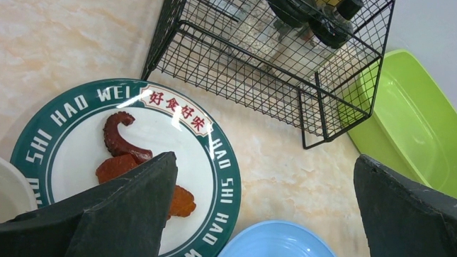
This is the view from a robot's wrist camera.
Prompt: Which way should the green-rimmed plate at (59, 152) slide to reach the nearer side edge of the photo, left or right?
Response: left

Prompt: Stitching this image onto the right end of a panorama, would the green-rimmed plate at (59, 152) sit nearer the stitch line than the far edge?
Response: yes

